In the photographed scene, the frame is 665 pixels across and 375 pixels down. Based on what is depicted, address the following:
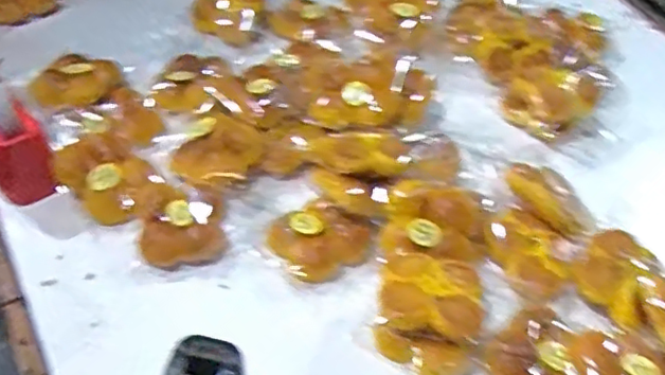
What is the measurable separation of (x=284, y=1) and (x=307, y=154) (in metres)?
0.352

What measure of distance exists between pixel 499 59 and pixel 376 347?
1.742 feet

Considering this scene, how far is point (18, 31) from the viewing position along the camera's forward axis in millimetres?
1091

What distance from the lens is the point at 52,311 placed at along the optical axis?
2.447 ft

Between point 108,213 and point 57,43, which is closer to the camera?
point 108,213

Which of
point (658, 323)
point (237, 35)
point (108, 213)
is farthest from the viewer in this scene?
point (237, 35)

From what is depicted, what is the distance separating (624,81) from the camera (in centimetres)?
103.6

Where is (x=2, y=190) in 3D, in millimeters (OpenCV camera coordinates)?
(-431, 3, 864)

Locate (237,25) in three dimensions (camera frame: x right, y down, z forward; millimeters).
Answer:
(-154, -262, 1068)

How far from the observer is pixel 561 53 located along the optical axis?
3.355 feet

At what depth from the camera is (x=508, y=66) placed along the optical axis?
102.6 cm

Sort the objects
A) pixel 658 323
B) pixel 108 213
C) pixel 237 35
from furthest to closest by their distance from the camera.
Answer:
1. pixel 237 35
2. pixel 108 213
3. pixel 658 323

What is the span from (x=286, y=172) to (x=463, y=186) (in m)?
0.230

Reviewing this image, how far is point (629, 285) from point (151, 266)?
0.563 meters

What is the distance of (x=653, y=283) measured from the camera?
75.2 cm

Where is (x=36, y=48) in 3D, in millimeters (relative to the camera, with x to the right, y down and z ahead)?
(-499, -235, 1114)

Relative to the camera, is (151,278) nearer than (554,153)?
Yes

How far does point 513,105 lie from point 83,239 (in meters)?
0.643

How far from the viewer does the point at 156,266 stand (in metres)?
0.787

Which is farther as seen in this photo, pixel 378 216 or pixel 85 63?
pixel 85 63

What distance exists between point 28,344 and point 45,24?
24.40 inches

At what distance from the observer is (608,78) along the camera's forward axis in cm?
101.9

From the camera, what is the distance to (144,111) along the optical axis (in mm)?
912
